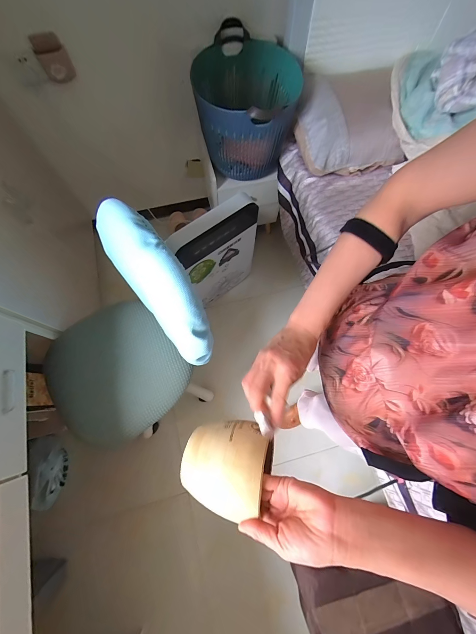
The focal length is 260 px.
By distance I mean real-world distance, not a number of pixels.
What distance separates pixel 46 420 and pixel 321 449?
3.918 ft

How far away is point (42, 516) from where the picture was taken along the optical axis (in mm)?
1018

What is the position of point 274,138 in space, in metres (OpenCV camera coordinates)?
(0.127, -0.623, 0.893)

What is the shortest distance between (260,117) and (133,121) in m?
0.640

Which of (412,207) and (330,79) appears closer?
(412,207)

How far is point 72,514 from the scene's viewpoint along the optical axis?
109.0cm

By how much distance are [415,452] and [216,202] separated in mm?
1116

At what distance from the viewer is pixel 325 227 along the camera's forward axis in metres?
0.910

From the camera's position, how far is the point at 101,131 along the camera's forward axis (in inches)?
44.00

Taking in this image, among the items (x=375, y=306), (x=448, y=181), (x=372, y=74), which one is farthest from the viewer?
(x=372, y=74)

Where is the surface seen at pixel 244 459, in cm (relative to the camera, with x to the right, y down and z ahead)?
(0.8, 16.8, 30.2)

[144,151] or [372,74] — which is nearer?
[372,74]

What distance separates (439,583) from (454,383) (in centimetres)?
17.9

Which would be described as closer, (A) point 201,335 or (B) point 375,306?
(B) point 375,306

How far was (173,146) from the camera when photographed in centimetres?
119.7

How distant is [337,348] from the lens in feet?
1.290

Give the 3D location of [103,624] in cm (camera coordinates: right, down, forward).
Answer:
(-51.8, 118.6, 98.7)

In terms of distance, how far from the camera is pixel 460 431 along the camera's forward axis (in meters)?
0.229

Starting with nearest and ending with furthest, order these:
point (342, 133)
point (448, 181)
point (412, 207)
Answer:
point (448, 181) < point (412, 207) < point (342, 133)

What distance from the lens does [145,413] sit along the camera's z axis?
2.594 feet

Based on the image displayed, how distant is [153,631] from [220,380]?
100.2 centimetres

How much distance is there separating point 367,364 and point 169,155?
132.9cm

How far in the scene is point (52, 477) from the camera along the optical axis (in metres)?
1.060
